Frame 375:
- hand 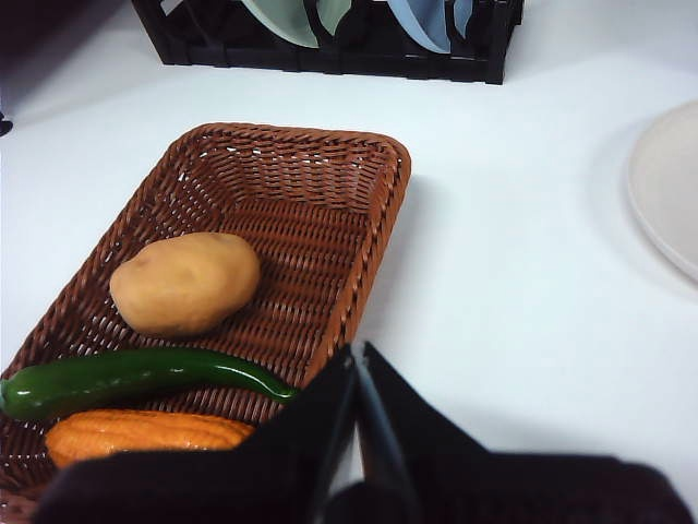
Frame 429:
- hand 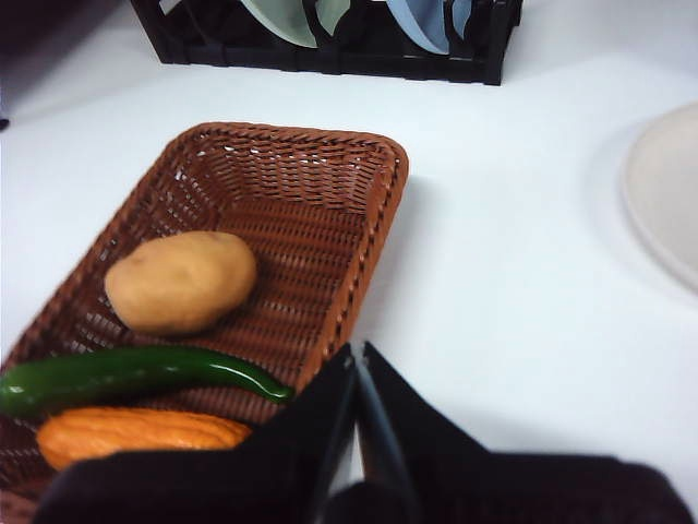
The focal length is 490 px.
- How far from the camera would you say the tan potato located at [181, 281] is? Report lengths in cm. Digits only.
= 29.7
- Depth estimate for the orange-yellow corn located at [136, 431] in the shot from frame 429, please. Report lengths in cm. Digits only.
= 25.2
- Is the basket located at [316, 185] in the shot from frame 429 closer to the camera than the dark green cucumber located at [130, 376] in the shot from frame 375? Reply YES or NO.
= NO.
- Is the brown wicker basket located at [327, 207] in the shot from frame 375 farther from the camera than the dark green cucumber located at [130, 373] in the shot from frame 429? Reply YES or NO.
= YES.
